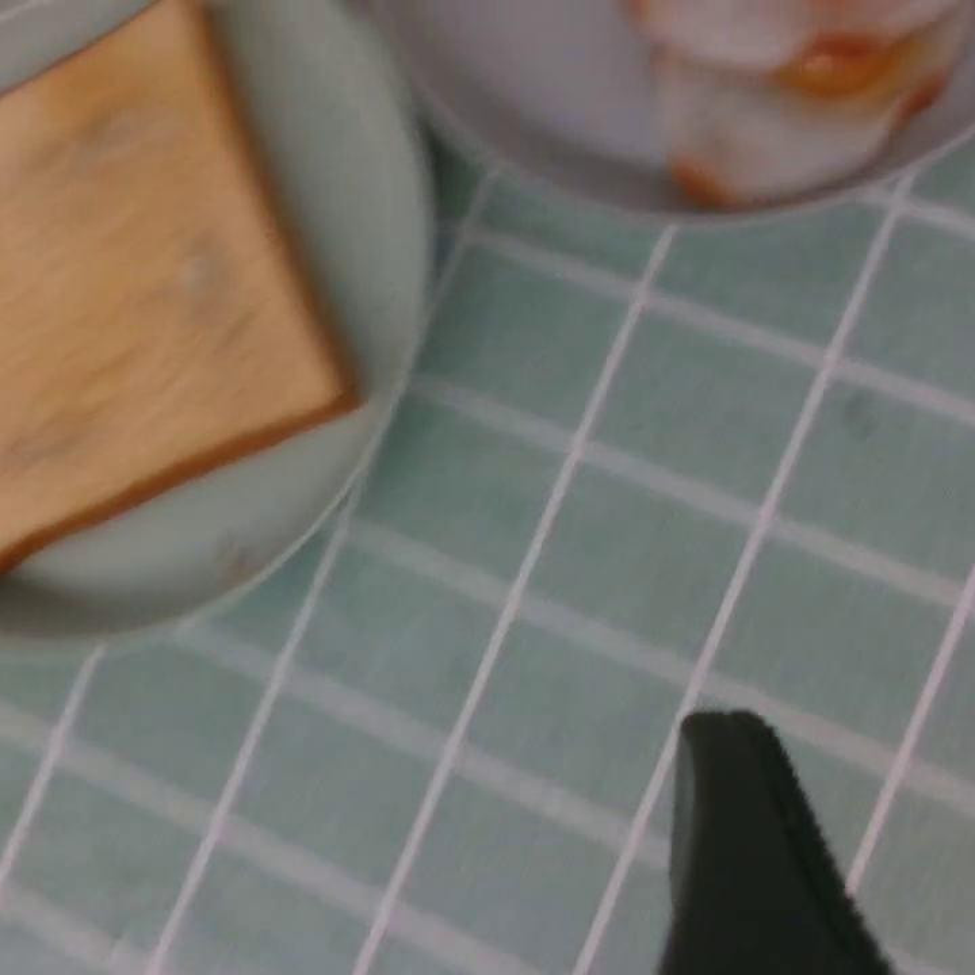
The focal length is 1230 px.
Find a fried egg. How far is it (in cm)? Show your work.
Position in the image: (769, 140)
Endpoints: (665, 134), (942, 89)
Apparent span = sqrt((942 - 665)^2 + (134 - 89)^2) = 281 px
Actual span: about 6.5 cm
Depth = focal length * actual span / apparent span = 1230 * 6.5 / 281 = 28.5 cm
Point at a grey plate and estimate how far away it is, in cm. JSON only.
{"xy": [528, 72], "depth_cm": 31.6}
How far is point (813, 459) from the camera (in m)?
0.298
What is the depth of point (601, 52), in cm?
31.2
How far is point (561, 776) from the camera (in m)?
0.300
